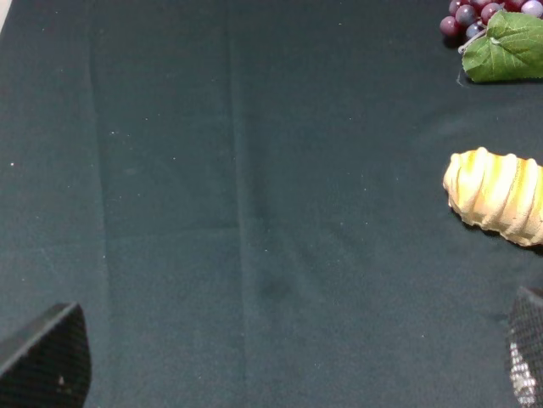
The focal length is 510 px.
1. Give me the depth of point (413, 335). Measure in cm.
About 36 centimeters.
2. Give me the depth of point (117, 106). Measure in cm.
About 47 centimeters.
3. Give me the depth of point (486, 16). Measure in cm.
About 46 centimeters.
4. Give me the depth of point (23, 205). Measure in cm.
About 42 centimeters.
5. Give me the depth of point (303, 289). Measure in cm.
About 38 centimeters.
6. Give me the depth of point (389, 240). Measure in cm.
About 40 centimeters.
